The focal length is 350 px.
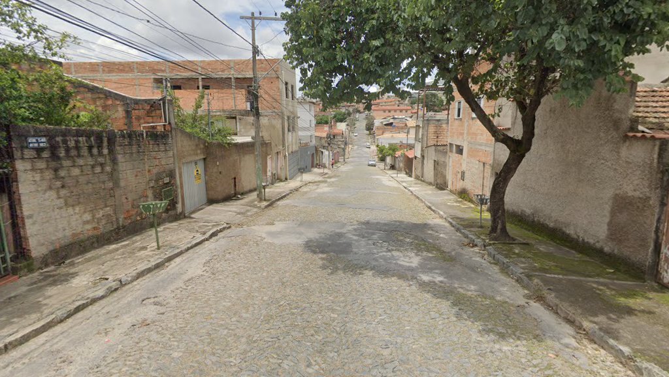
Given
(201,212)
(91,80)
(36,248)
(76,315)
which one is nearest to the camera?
(76,315)

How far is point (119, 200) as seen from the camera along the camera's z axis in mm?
8883

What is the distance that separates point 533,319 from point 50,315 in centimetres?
711

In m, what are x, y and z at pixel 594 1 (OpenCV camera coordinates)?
(3.54, -2.54, 4.70)

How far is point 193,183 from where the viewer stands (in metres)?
13.1

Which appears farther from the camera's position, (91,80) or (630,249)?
(91,80)

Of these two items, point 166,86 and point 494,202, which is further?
point 166,86

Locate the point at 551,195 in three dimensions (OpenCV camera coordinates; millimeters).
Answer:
(5912, 187, 9430)

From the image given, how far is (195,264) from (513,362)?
629 centimetres

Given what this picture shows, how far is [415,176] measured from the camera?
33.3m

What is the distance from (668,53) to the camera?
7.55 meters

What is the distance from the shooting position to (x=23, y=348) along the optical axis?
4.37 m

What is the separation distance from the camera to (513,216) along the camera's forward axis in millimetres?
11742

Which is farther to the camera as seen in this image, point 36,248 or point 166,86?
point 166,86

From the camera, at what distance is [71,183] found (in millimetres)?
7438

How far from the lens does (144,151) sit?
32.5 feet

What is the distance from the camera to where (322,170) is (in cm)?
4225

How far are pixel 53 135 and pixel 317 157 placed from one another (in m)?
40.4

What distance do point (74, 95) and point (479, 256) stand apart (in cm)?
1074

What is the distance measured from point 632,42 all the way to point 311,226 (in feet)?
28.4

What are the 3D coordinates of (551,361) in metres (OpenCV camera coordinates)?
(2.60, 2.07, 4.14)

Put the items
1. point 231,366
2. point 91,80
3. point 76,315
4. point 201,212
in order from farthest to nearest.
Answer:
point 91,80 > point 201,212 > point 76,315 > point 231,366

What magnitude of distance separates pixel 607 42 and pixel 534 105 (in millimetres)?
3056
